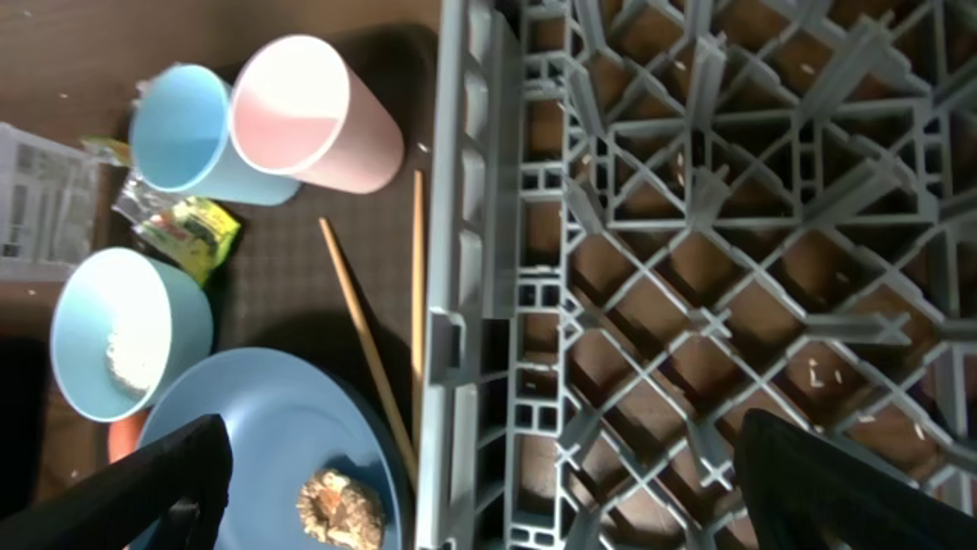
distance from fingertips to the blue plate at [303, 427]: 28cm
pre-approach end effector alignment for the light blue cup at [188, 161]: Left 19cm and up 1cm
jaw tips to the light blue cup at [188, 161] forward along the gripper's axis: 24cm
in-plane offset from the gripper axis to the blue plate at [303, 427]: Left 12cm and down 16cm
